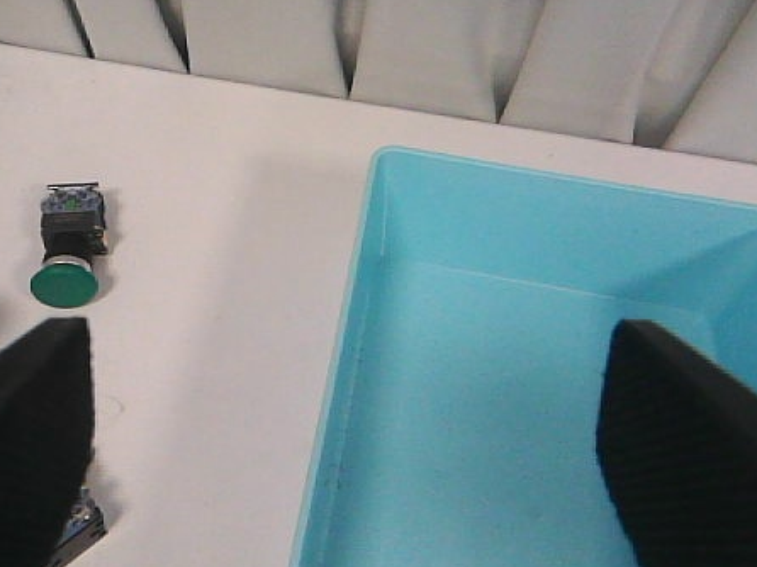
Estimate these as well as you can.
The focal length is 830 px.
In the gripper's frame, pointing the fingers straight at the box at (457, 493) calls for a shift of 5.7 centimetres right and 24.9 centimetres down.
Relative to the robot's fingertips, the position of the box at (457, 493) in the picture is lower.
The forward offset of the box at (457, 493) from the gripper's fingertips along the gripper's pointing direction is 26.7 centimetres.
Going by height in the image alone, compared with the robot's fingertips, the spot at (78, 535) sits lower.
